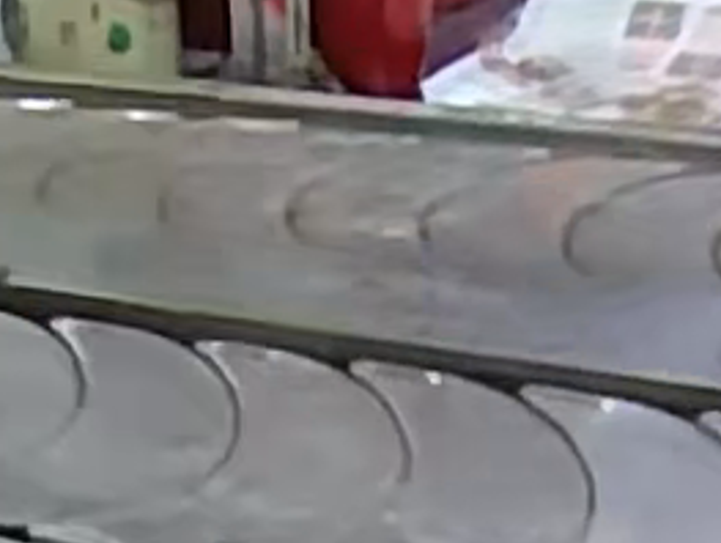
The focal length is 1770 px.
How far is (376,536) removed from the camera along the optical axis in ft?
2.265

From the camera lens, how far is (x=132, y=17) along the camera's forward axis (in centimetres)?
118.3

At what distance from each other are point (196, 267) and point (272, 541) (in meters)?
0.244

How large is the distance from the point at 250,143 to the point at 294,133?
0.032 metres

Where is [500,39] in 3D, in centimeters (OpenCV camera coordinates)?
(9.7, -16.3, 128.7)

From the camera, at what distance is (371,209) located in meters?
0.976

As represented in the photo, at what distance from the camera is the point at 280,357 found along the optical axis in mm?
808

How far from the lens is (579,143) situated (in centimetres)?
106.4

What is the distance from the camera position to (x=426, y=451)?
74.3 centimetres

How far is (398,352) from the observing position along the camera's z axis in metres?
0.813

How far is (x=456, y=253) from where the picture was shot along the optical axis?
930 millimetres

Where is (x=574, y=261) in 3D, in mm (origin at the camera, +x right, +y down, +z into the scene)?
(109, -4, 929)

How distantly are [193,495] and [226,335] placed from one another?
0.135 m

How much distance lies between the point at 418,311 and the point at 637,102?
40.5 cm

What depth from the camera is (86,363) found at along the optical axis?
2.635 feet

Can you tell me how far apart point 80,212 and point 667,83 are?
1.464 ft

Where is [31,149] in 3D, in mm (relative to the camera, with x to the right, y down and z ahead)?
(-196, -73, 1053)
